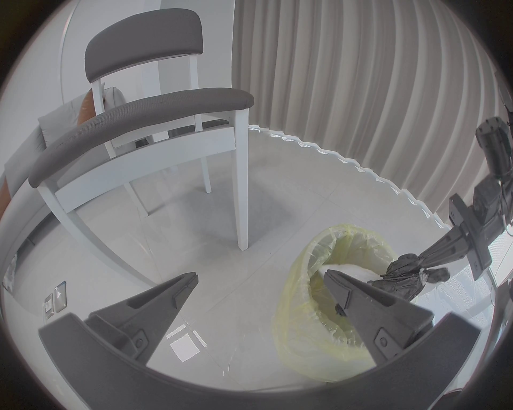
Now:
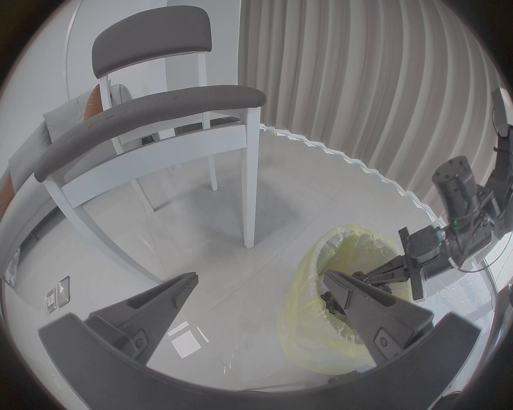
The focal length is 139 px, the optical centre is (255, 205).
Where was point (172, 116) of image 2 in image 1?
[159, 121]
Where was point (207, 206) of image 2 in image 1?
[201, 208]
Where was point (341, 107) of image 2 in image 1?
[334, 107]
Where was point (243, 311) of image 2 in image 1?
[238, 314]
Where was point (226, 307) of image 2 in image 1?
[221, 310]
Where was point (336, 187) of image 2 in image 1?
[330, 187]
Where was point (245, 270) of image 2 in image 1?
[240, 272]
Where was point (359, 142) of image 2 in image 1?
[353, 142]
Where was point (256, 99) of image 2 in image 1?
[243, 102]
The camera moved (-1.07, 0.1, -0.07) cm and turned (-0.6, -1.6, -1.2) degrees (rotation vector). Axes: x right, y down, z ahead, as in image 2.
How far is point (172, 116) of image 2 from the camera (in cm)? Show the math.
In image 1: (159, 121)
Lens distortion: too large to triangulate
Estimated depth ~ 13.1 cm
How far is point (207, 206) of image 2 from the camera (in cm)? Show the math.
In image 1: (201, 208)
Lens distortion: small
Without the rotation = (201, 208) rotated by (0.6, 1.6, 1.2) degrees = (205, 205)
Shift in x = 205 - 207 = -2 px, too small to triangulate
Estimated depth ~ 63.7 cm
